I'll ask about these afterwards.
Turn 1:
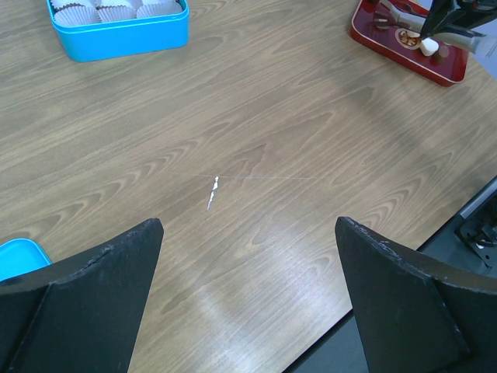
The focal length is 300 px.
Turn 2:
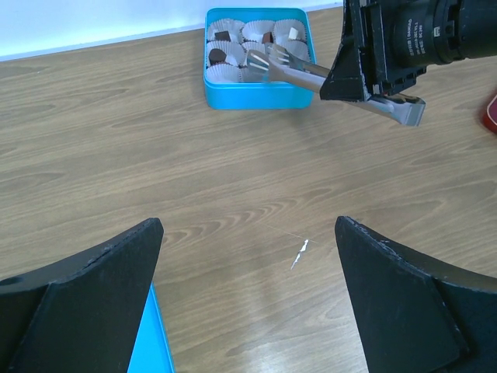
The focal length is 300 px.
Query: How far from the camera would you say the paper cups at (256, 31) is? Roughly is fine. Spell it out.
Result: Fifty-seven centimetres.
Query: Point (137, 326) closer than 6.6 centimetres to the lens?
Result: No.
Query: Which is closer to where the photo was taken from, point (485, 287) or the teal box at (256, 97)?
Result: Point (485, 287).
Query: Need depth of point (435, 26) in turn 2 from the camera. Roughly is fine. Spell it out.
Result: Twenty-four centimetres.
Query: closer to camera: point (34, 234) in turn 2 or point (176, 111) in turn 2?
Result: Point (34, 234) in turn 2.
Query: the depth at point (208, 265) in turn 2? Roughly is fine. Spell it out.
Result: Forty-one centimetres.
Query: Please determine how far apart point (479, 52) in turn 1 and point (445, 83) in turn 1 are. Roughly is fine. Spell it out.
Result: Thirteen centimetres.
